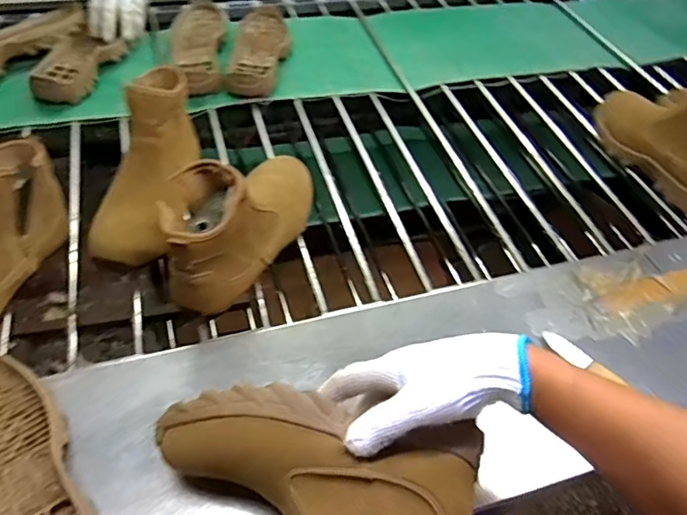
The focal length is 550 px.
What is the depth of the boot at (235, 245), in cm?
63.7
